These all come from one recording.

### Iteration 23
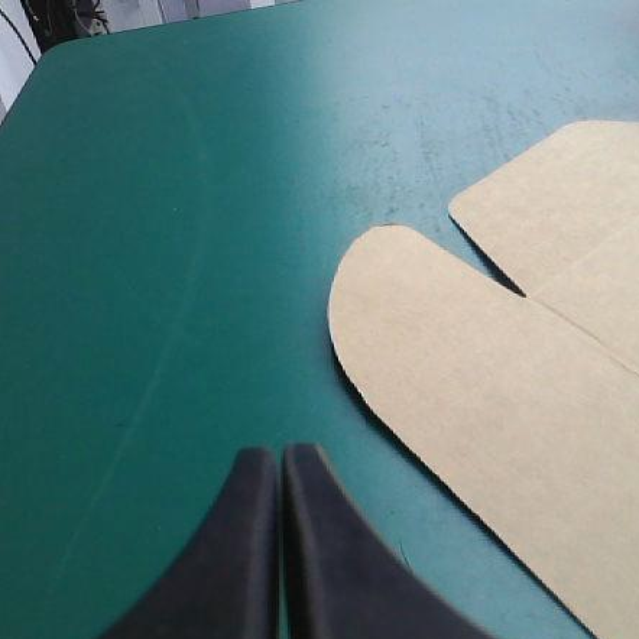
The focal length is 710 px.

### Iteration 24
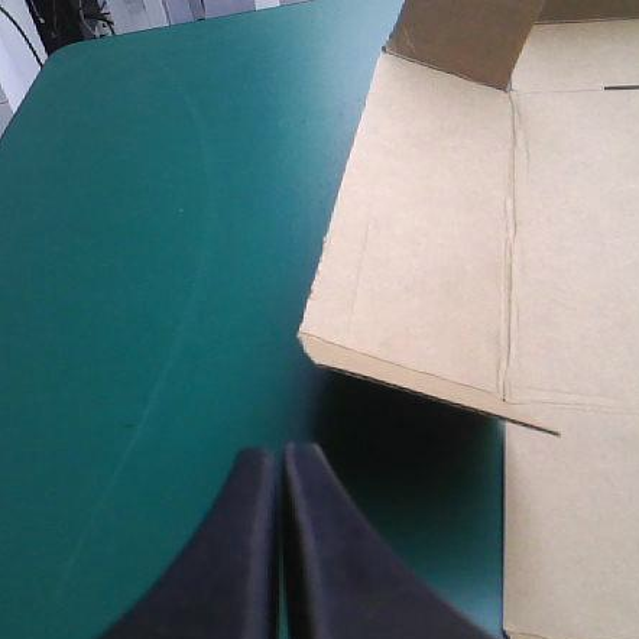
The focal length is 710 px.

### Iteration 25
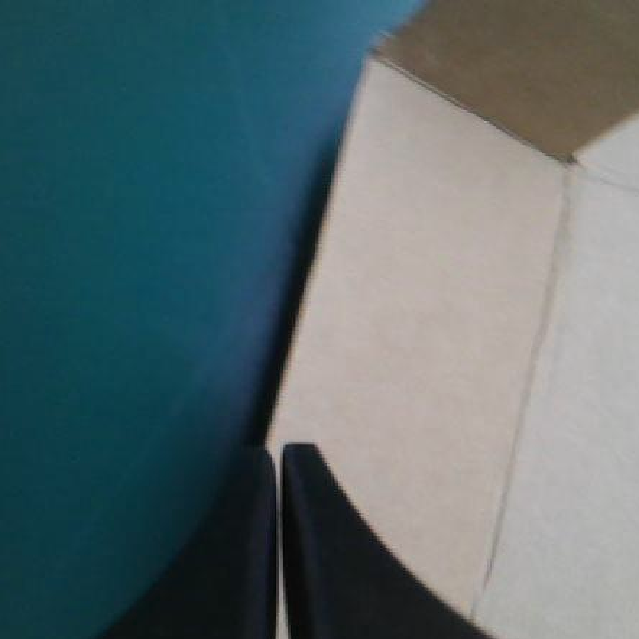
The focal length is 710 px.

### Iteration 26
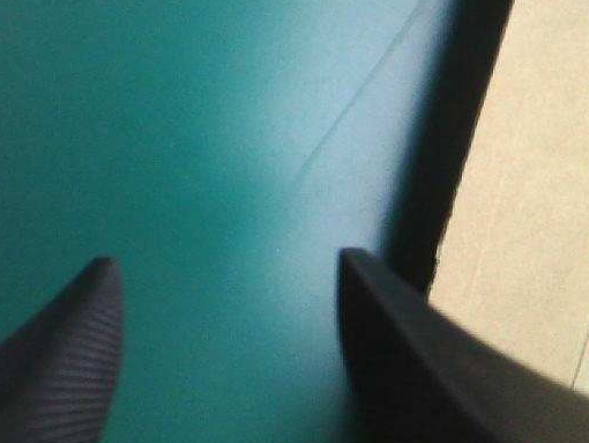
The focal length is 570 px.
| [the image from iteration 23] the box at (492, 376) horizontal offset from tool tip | 3.9 inches right |
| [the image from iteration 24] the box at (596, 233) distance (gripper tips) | 12.5 inches |
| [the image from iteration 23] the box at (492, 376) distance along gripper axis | 7.5 inches |
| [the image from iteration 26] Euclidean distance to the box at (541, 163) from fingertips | 7.4 inches |
